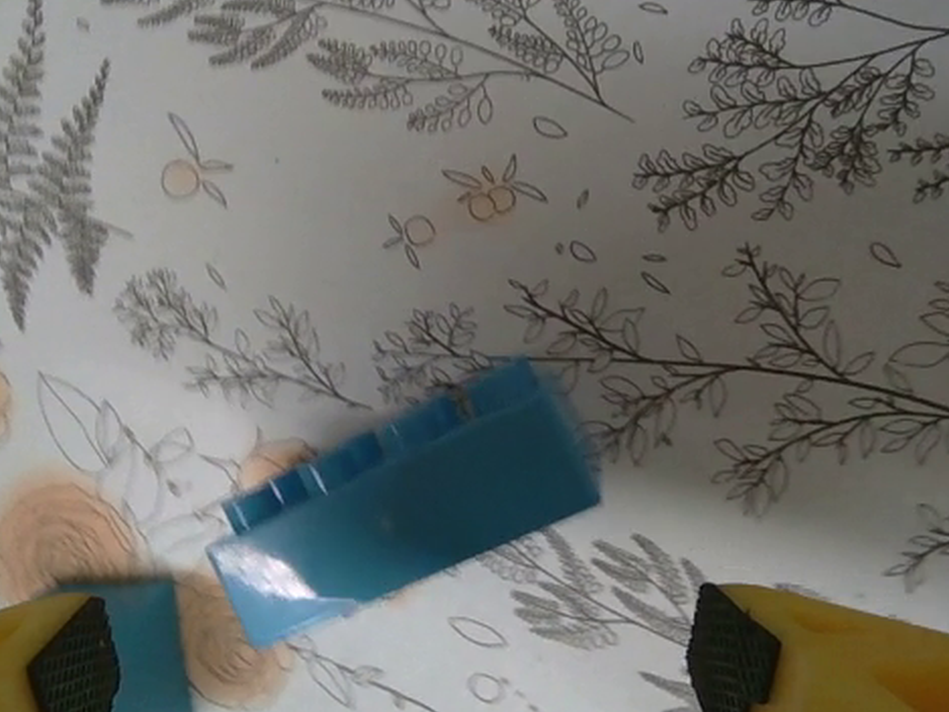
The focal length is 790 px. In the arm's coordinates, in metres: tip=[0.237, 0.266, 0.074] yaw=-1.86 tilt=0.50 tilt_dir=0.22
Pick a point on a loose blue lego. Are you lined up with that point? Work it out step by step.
Loose blue lego: at (417, 496)
Where the gripper would land: (450, 553)
Offset right in the image ~ -0.005 m
Offset up in the image ~ 0.009 m
Image right, in the arm's axes = (cos(yaw), sin(yaw)) = (cos(-1.86), sin(-1.86)) = (-0.285, -0.958)
Image up, in the arm's axes = (-sin(yaw), cos(yaw)) = (0.958, -0.285)
Move = offset right * image right + offset up * image up = -0.005 * (-0.285, -0.958) + 0.009 * (0.958, -0.285) = (0.010, 0.002) m
Target = tip + move = (0.237, 0.266) + (0.010, 0.002) = (0.247, 0.268) m
Distance to move = sqrt(0.010**2 + 0.002**2) = 0.010 m
Lined up (within 0.02 m)? 0.010 < 0.02, so yes
